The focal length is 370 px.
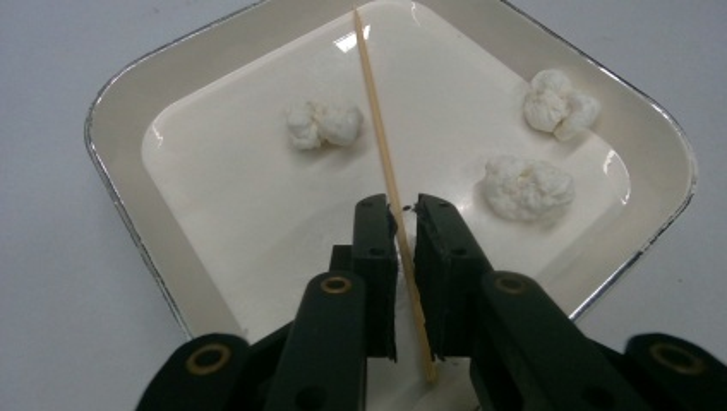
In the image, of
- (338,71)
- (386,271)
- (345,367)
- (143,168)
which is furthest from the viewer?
(338,71)

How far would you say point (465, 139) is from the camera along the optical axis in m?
0.133

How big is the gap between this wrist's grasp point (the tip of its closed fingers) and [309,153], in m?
0.043

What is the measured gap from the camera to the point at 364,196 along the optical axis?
0.124 metres

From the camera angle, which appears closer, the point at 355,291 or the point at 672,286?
the point at 355,291

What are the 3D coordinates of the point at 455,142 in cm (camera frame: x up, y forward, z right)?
(2.3, 13.3, 3.3)

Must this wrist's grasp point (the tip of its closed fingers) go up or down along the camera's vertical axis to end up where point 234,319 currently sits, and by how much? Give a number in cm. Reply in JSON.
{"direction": "down", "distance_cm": 2.5}

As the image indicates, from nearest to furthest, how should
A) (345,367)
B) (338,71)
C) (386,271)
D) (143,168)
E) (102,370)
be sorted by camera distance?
(345,367)
(386,271)
(102,370)
(143,168)
(338,71)

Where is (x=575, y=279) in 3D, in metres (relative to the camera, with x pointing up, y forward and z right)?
(-0.022, 0.108, 0.061)

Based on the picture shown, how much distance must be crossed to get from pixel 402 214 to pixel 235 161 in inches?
2.42

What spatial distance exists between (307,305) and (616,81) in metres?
0.125

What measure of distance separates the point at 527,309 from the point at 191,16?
18.4cm

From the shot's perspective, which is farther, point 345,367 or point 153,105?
point 153,105

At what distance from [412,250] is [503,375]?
0.044m

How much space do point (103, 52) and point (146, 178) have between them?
78 mm

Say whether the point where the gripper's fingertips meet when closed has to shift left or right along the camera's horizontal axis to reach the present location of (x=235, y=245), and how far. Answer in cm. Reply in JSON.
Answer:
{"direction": "left", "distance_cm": 5.0}

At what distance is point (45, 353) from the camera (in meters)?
0.105

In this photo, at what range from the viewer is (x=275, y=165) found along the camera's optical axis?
131 mm

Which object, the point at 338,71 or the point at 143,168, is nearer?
the point at 143,168

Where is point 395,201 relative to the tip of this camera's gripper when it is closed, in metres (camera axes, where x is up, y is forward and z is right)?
(0.009, 0.009, 0.001)

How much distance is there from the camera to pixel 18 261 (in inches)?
4.63

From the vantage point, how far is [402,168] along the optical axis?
0.423 feet

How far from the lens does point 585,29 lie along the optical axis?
0.162 metres

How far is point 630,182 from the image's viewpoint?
0.124 meters

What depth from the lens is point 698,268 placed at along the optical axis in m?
0.113

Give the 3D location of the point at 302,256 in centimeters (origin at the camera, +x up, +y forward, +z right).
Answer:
(-1.6, 11.5, -1.9)

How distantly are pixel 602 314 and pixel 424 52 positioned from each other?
0.377ft
